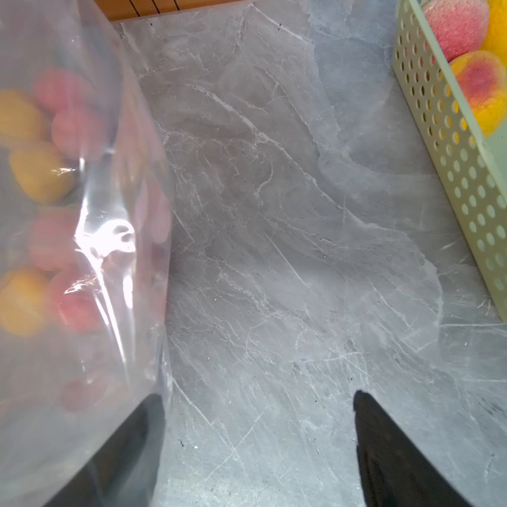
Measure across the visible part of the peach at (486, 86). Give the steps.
Actual size ≈ 5.7 cm
Opposite edges: (470, 52), (503, 120)
Size in pixels = √((503 - 470)² + (120 - 52)²) = 76 px
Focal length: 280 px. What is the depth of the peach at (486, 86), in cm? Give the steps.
Depth = focal length × actual size / size in pixels = 280 × 5.7 / 76 = 21.0 cm
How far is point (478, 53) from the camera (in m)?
0.226
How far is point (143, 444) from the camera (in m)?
0.080
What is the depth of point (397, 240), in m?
0.261
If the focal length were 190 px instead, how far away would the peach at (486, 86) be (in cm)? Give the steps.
Depth = focal length × actual size / size in pixels = 190 × 5.7 / 76 = 14.2 cm
